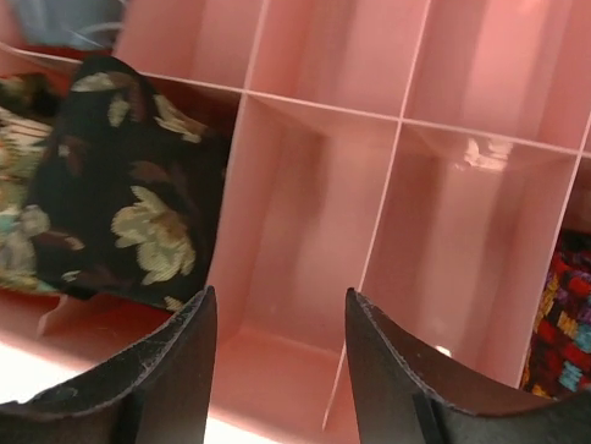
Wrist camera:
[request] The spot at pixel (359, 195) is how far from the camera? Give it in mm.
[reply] Roughly 239 millimeters from the viewpoint.
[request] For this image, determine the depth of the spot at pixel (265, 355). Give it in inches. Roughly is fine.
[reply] The spot at pixel (265, 355) sits about 9 inches away.
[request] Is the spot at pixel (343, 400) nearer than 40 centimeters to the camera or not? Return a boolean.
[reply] true
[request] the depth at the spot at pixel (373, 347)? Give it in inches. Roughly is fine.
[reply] The camera is 4 inches from the spot at pixel (373, 347).
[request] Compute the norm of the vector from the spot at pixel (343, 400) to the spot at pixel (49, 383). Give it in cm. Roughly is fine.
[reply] It's about 19 centimeters.
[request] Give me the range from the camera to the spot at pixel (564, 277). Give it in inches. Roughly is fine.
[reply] It's roughly 6 inches from the lens.
